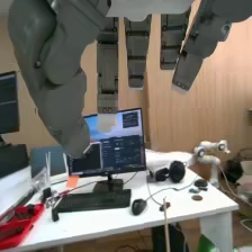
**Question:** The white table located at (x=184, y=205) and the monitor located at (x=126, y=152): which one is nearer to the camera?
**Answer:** The white table, by the look of it.

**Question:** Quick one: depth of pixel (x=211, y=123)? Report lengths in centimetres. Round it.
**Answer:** Roughly 280 centimetres from the viewpoint.

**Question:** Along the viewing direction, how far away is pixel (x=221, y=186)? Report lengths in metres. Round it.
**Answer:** I'd estimate 2.66 metres.

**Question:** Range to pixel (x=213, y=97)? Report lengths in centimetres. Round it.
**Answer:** Maybe 278 centimetres.

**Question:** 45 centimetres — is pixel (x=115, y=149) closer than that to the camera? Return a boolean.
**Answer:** false

